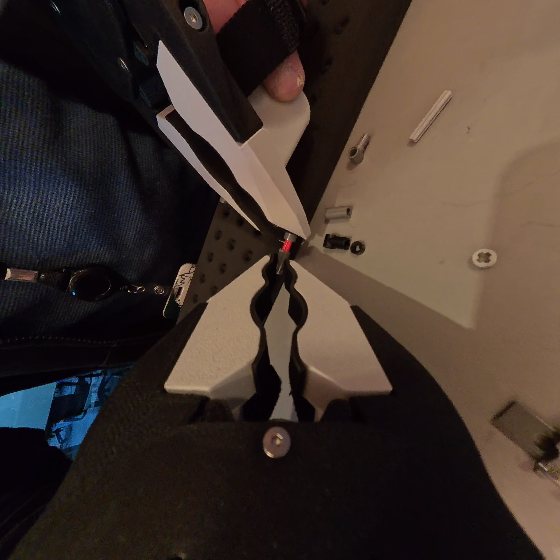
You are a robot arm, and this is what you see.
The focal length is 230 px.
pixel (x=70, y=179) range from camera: 16.9cm.
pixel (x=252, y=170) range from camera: 10.6cm.
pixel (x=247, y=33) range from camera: 9.0cm.
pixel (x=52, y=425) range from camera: 208.8cm.
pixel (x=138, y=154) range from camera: 20.3cm.
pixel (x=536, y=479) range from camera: 8.0cm.
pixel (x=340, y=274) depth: 14.2cm.
